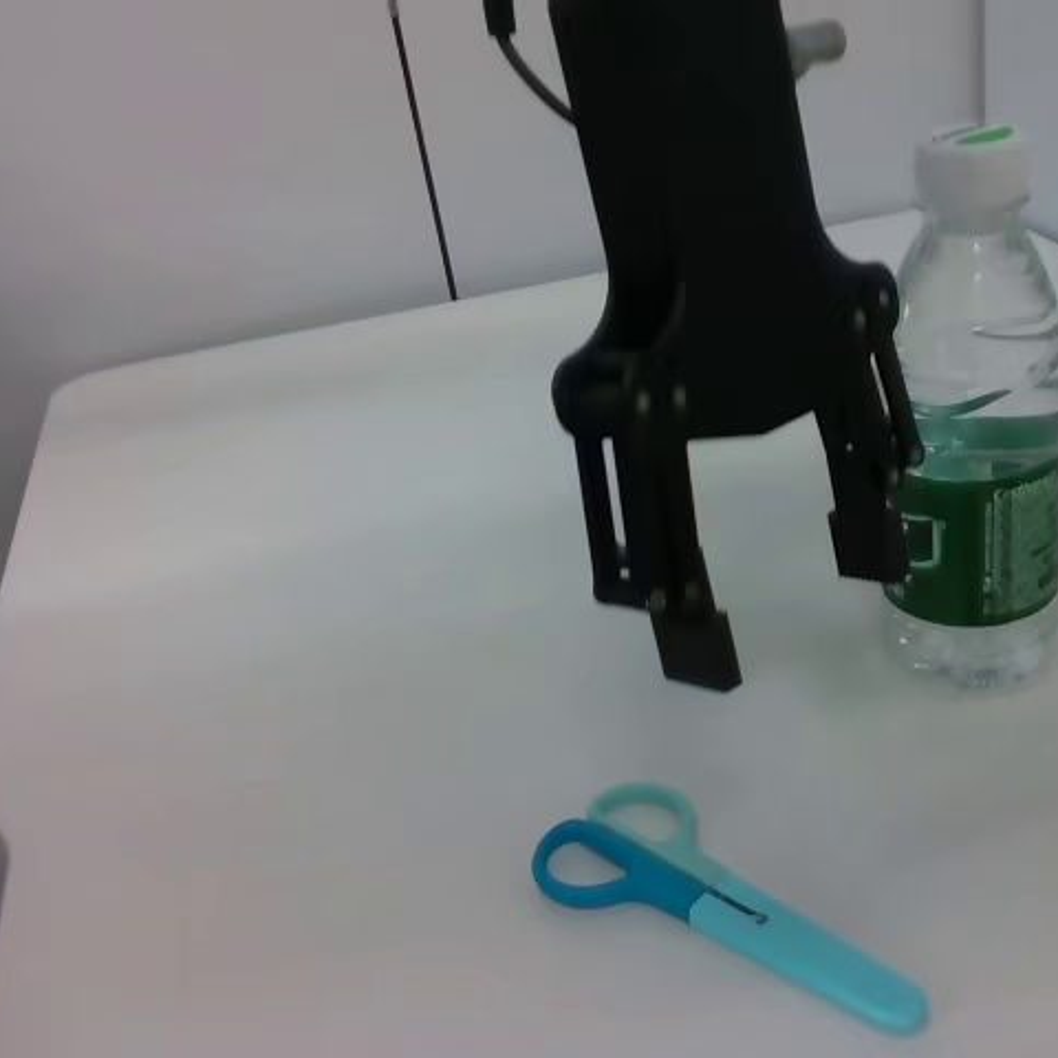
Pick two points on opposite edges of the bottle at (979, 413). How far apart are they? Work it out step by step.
Physical size ≈ 17.8 cm
Opposite edges: (970, 686), (990, 127)
Apparent size = sqrt((990 - 970)^2 + (686 - 127)^2) = 559 px
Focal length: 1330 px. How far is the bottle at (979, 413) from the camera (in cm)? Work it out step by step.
Depth = focal length * physical size / apparent size = 1330 * 17.8 / 559 = 42.4 cm
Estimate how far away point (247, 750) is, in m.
0.46
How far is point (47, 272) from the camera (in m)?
0.78
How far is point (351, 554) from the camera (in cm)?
57.3
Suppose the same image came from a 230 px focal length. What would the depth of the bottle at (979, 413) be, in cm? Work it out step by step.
Depth = focal length * physical size / apparent size = 230 * 17.8 / 559 = 7.3 cm
